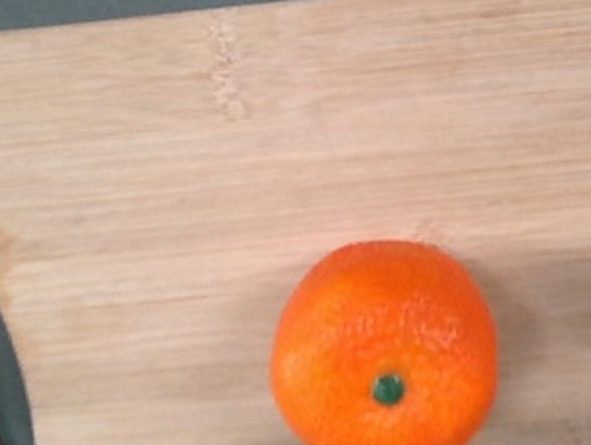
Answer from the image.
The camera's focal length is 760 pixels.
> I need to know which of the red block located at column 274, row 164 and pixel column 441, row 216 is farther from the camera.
I can't tell, because I don't see any red block.
